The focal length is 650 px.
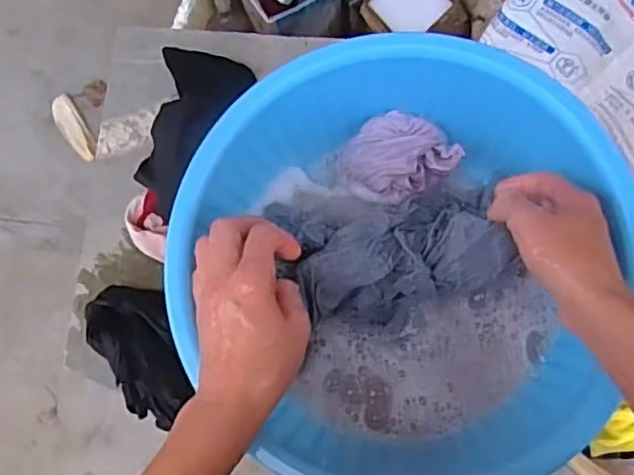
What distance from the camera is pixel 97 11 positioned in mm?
1638

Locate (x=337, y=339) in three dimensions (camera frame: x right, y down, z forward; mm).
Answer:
(18, 90, 572)

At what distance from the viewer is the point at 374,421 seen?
0.56 meters

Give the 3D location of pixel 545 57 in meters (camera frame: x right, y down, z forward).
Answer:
(0.304, -0.240, 0.872)

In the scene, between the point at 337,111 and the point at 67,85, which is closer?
the point at 337,111

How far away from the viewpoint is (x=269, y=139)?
0.55 m

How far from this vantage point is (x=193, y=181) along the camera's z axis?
1.672 ft

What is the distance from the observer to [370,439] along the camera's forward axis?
551 millimetres

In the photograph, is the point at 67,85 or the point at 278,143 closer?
the point at 278,143

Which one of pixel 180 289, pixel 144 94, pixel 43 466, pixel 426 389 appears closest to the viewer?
pixel 180 289

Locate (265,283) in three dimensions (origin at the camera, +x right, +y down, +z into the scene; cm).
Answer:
(-3.5, 3.1, 44.1)

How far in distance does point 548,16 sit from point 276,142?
469 mm

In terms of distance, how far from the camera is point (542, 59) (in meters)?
0.88

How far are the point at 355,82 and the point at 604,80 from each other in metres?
0.44

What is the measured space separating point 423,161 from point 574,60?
1.293 ft

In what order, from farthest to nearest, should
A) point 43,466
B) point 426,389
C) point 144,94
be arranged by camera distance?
1. point 43,466
2. point 144,94
3. point 426,389

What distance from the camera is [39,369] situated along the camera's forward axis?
4.936 feet

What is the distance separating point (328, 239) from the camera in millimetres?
550

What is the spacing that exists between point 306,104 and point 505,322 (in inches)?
10.04

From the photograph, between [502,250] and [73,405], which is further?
[73,405]

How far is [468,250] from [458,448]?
160 millimetres

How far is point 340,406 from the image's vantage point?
56.5 centimetres

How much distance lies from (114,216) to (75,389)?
59.9 centimetres
